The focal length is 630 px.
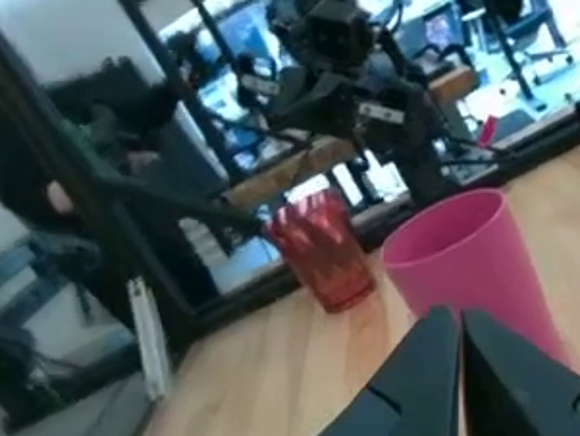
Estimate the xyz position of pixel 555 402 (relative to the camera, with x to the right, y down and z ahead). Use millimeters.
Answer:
(30, 21, 67)

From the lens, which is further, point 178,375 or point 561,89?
point 561,89

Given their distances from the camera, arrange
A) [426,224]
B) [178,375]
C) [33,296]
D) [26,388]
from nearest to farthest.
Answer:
[426,224]
[178,375]
[26,388]
[33,296]

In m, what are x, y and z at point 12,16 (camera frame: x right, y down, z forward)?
(-1.891, -1.405, 4.824)

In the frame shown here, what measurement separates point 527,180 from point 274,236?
0.298 m

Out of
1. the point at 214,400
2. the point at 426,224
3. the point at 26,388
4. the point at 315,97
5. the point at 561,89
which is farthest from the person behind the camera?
the point at 561,89

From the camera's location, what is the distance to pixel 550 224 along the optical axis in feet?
1.836

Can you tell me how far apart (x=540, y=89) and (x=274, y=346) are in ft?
14.577

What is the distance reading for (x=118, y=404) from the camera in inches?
30.54

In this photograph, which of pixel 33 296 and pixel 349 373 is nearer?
pixel 349 373

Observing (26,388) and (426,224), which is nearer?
(426,224)

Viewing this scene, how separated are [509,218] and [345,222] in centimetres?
34.5

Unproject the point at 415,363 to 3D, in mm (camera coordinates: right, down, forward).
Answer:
(16, 19, 79)

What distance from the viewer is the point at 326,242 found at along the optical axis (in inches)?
25.26

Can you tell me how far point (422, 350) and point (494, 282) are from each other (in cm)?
23.6

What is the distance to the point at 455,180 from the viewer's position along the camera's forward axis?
0.758 m

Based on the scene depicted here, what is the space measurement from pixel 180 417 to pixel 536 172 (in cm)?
46.8

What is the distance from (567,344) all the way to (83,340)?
786 millimetres

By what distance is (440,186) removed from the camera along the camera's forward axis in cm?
74.0

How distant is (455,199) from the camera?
1.174 ft

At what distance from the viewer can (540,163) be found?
2.353ft

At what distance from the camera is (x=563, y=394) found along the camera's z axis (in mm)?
69

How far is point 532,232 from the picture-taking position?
1.865ft
